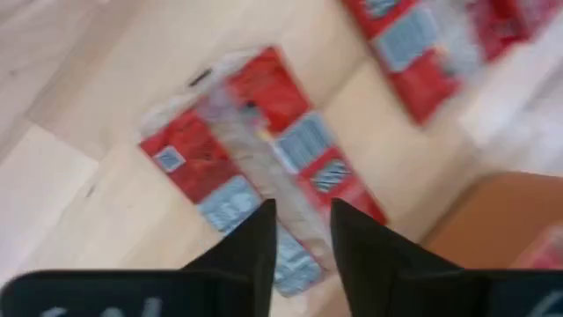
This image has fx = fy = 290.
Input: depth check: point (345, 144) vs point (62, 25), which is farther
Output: Point (345, 144).
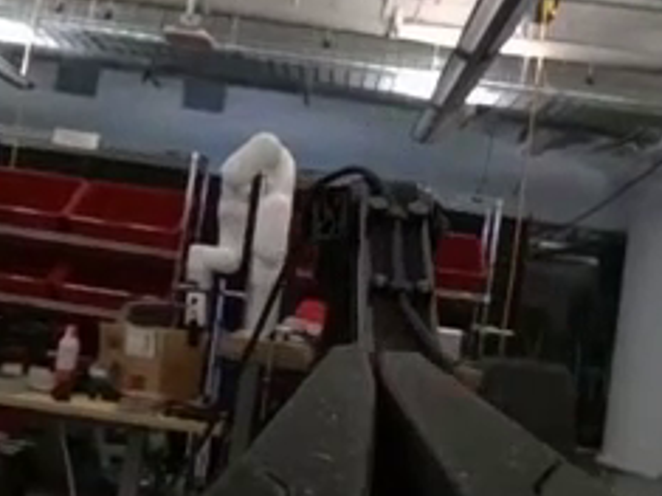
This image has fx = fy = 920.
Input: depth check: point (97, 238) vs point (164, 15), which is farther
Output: Point (164, 15).
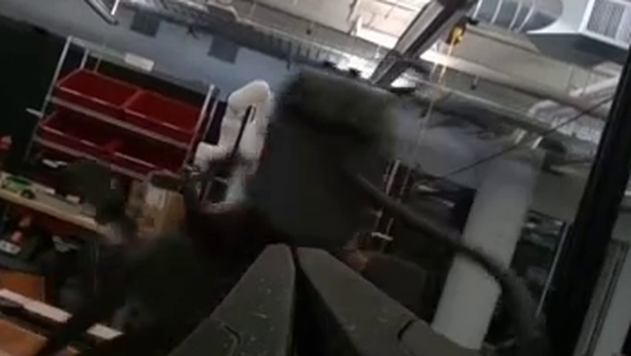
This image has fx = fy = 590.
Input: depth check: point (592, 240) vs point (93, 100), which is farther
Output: Point (93, 100).
